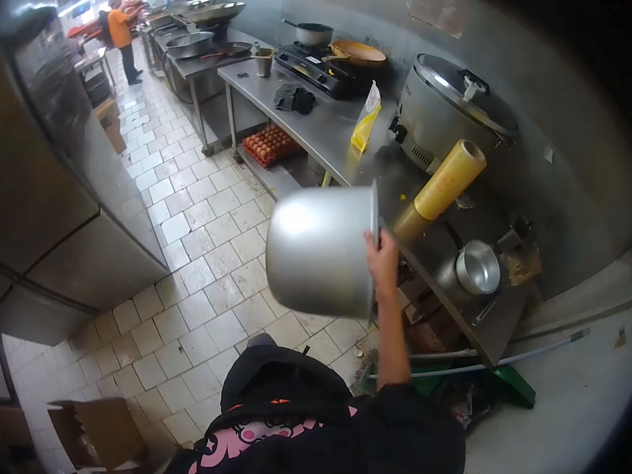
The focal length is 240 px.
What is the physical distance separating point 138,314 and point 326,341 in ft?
4.068

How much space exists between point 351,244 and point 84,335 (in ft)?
6.578

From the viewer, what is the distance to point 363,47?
106.3 cm

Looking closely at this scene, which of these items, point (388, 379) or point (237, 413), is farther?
point (388, 379)

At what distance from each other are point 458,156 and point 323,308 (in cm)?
54.6

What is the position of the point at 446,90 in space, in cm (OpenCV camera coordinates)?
(41.8, -45.1, 57.7)

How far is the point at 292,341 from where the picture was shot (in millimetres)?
1323

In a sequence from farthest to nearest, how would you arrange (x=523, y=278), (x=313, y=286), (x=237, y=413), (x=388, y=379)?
(x=523, y=278) > (x=313, y=286) > (x=388, y=379) > (x=237, y=413)

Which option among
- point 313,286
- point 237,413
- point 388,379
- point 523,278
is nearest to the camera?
point 237,413

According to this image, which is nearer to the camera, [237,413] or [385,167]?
[237,413]

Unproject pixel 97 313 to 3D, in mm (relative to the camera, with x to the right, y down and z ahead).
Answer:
(-1523, 557, 1123)

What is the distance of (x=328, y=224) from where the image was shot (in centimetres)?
47.9

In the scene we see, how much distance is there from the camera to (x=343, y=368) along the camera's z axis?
129.7 cm

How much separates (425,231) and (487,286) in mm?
309

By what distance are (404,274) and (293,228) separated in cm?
84.7

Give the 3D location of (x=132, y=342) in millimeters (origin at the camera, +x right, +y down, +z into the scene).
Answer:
(-1179, 705, 1139)

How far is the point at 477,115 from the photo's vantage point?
0.565 m

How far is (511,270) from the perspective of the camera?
75.4cm

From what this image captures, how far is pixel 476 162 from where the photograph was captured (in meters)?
0.557

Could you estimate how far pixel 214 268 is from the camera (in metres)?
1.468

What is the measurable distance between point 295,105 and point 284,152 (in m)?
0.691

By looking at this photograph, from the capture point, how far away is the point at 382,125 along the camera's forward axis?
3.657ft
